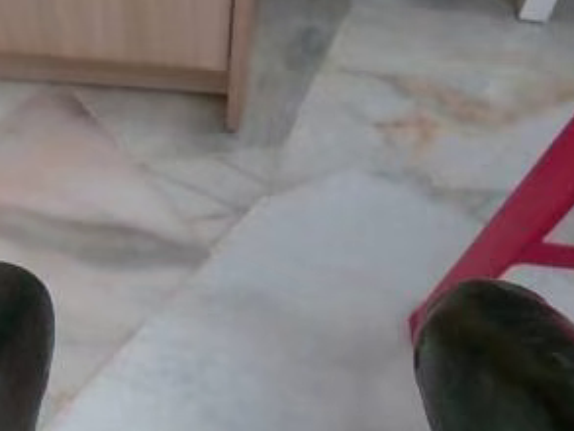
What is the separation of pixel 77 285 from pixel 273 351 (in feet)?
0.675

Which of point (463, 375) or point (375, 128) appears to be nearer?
point (463, 375)

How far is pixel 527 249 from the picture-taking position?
1.994 feet

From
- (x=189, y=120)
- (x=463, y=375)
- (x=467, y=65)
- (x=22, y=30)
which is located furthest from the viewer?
(x=467, y=65)

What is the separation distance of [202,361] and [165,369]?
0.118ft

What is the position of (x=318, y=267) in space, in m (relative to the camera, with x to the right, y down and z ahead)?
(0.030, 0.053, 0.819)

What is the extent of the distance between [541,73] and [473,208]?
0.804 ft

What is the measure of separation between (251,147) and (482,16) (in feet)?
1.276

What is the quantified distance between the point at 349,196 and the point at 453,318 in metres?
0.786

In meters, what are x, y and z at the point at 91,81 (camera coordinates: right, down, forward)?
(-0.229, -0.157, 0.920)

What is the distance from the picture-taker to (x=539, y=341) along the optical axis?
83mm

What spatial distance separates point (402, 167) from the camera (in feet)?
3.004

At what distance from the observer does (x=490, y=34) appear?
1.073 meters

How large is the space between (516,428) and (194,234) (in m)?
0.758

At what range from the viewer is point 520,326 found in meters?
0.087

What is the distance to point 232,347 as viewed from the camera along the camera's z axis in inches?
29.45

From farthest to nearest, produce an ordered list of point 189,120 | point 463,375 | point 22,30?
point 189,120
point 22,30
point 463,375

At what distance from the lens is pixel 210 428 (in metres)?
0.691

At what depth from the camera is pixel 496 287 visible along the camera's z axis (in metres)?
0.098

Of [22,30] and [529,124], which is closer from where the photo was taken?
[22,30]

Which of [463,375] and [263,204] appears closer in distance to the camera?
[463,375]

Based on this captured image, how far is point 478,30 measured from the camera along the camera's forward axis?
1074 mm

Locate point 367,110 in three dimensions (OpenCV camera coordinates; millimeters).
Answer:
(91, -122, 966)
